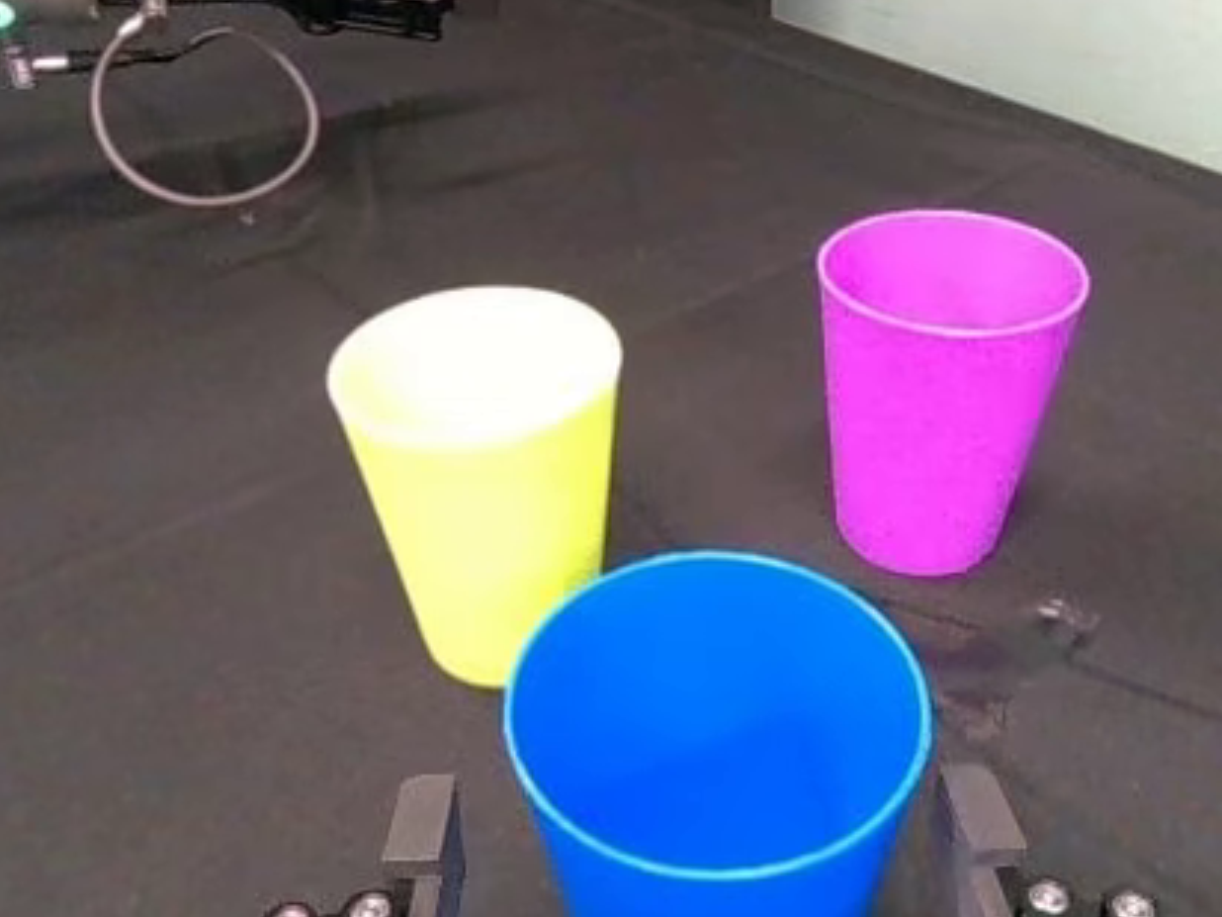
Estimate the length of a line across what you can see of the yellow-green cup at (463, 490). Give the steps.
True span ≈ 5.5 cm
Edge pixels: (380, 523), (615, 432)
Apparent span = sqrt((615 - 380)^2 + (523 - 432)^2) = 252 px
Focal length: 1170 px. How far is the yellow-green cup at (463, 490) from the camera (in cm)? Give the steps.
Depth = focal length * true span / apparent span = 1170 * 5.5 / 252 = 25.5 cm
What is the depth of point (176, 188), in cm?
53.6
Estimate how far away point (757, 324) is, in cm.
42.0
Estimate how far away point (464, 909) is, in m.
0.239
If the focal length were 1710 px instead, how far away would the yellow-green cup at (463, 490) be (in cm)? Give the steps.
Depth = focal length * true span / apparent span = 1710 * 5.5 / 252 = 37.3 cm
